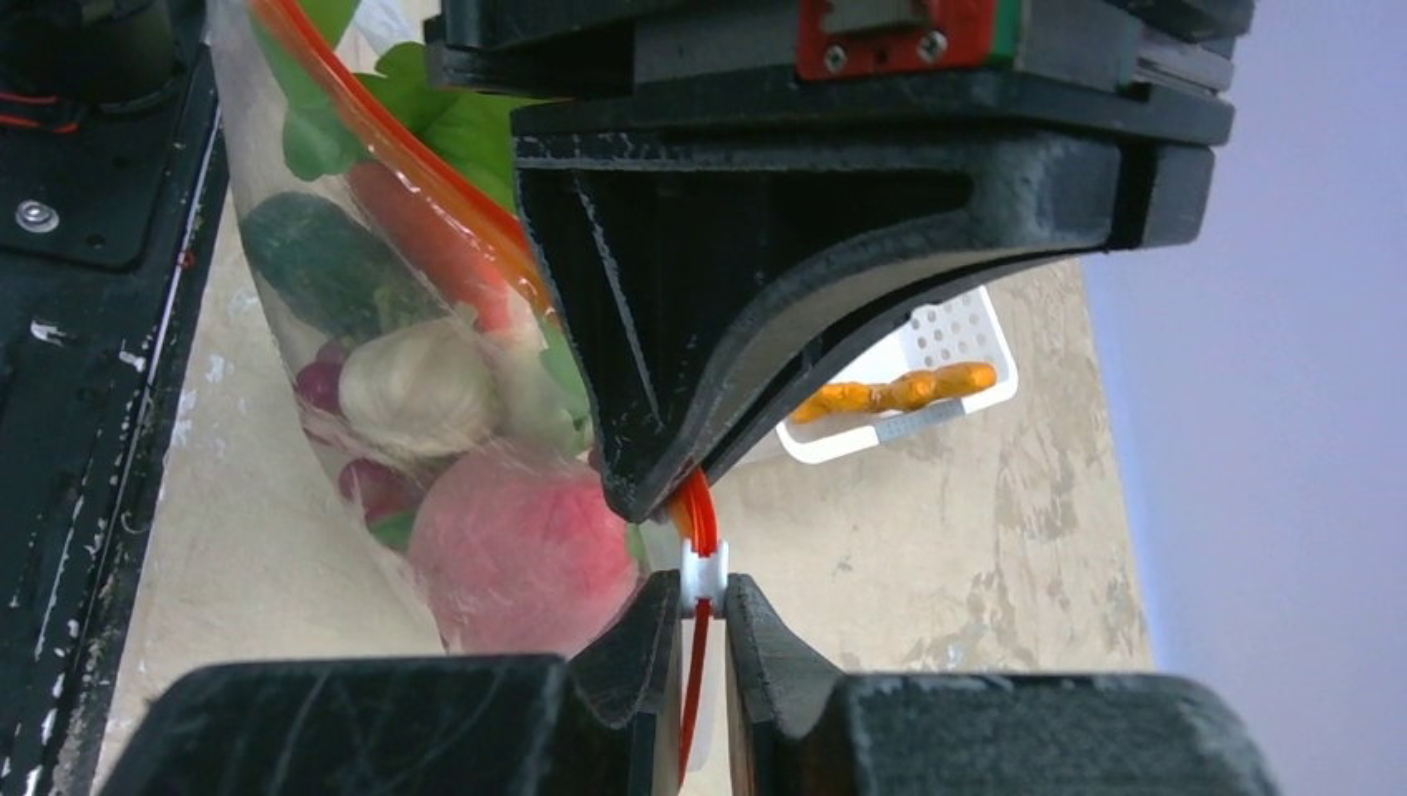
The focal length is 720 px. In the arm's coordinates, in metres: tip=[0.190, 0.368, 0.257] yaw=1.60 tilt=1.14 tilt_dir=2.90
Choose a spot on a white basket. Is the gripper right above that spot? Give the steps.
White basket: at (949, 332)
Where the gripper would land: (704, 584)
Offset right in the picture ≈ 0.309 m
Offset up in the picture ≈ 0.204 m
Picture right, in the arm's axes = (cos(yaw), sin(yaw)) = (cos(1.60), sin(1.60)) = (-0.029, 1.000)
Picture up, in the arm's axes = (-sin(yaw), cos(yaw)) = (-1.000, -0.029)
Move = offset right * picture right + offset up * picture up = 0.309 * (-0.029, 1.000) + 0.204 * (-1.000, -0.029) = (-0.213, 0.303) m
Goal = tip + move = (0.190, 0.368) + (-0.213, 0.303) = (-0.023, 0.671) m
Length of the move = sqrt((-0.213)^2 + 0.303^2) = 0.370 m
Lined up (within 0.02 m)? 0.370 >= 0.02, so no
